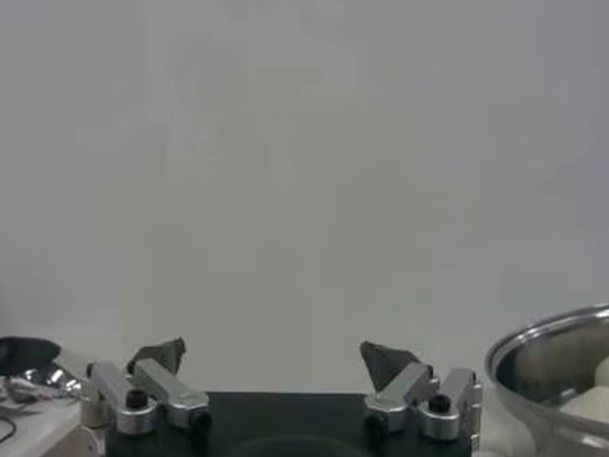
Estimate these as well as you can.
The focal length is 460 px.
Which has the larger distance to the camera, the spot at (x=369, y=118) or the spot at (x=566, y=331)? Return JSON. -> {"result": "spot at (x=369, y=118)"}
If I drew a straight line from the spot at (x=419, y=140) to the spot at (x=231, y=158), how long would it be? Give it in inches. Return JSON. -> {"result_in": 11.1}
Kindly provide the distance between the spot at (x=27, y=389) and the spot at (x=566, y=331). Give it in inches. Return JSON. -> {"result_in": 27.7}
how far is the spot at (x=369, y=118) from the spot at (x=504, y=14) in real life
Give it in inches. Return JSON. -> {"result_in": 9.1}
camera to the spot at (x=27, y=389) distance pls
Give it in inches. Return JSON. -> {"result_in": 25.0}
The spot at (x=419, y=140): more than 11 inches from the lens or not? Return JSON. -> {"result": true}
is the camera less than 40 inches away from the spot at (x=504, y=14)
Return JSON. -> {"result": true}
